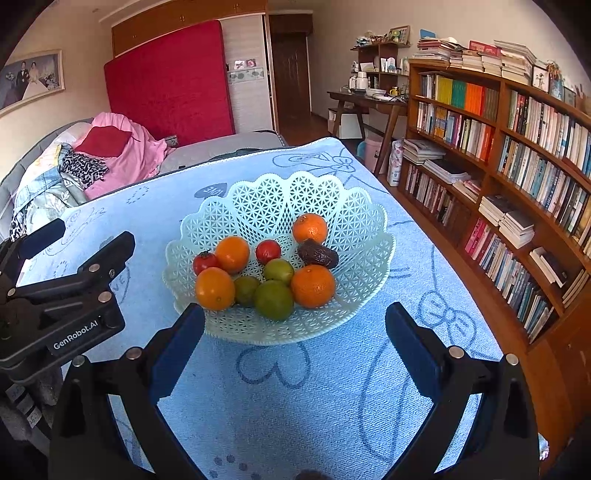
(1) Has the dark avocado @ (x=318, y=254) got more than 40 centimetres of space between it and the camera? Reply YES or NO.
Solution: NO
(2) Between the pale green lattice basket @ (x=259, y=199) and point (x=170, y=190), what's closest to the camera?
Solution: The pale green lattice basket @ (x=259, y=199)
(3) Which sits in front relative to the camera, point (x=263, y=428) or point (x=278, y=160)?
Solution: Point (x=263, y=428)
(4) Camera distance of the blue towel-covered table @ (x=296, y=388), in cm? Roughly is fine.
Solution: ~15 centimetres
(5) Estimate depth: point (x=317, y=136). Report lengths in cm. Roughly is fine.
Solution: ~313 centimetres
